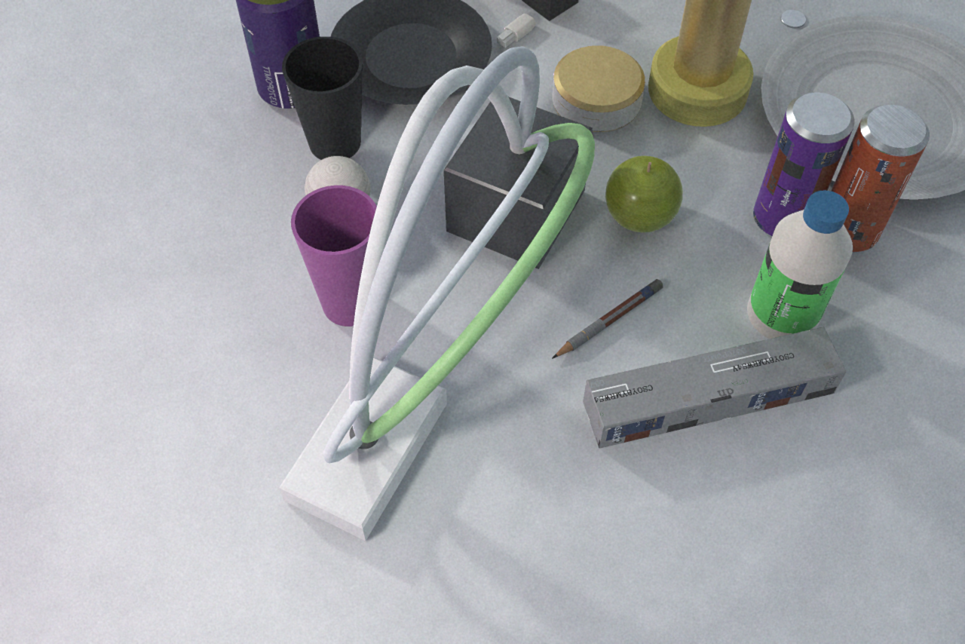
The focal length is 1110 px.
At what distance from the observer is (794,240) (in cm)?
82.5

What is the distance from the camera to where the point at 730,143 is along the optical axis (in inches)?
40.39

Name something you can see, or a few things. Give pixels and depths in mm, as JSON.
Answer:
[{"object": "pen", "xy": [611, 317], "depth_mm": 911}, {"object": "coin", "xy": [793, 19], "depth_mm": 1112}]

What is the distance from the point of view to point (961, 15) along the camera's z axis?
44.03 inches

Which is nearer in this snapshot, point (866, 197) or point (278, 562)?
point (278, 562)

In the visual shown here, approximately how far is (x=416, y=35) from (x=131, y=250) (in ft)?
1.16

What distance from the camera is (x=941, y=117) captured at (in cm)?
103.8

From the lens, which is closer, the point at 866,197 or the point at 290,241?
the point at 866,197

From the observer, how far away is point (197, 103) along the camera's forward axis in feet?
3.45

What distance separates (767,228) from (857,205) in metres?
0.08

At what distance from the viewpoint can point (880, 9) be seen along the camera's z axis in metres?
1.12

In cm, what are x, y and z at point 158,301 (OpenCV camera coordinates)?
(-27.3, -1.7, 93.1)

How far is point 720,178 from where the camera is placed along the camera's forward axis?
1003mm

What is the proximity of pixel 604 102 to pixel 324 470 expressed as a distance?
1.405 feet

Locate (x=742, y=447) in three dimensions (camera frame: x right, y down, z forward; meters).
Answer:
(0.202, 0.097, 0.858)

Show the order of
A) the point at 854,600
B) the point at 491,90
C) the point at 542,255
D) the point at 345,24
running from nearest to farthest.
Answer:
1. the point at 491,90
2. the point at 542,255
3. the point at 854,600
4. the point at 345,24

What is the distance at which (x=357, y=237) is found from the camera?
890 mm

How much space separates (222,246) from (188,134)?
13.8 centimetres
